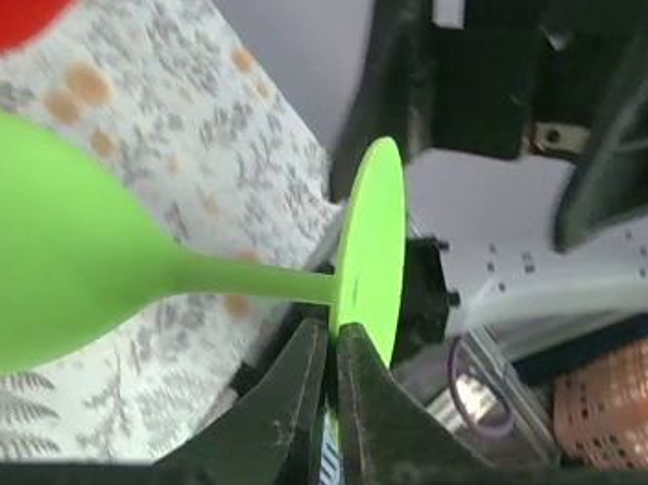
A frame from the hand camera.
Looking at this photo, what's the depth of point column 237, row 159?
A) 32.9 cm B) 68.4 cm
B
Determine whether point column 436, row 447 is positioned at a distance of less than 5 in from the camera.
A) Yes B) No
A
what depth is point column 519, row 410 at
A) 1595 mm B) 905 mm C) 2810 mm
B
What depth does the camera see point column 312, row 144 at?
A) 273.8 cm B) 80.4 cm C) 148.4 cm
B
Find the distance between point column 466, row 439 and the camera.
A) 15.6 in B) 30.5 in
B
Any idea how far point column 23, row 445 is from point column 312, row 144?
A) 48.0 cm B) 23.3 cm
A
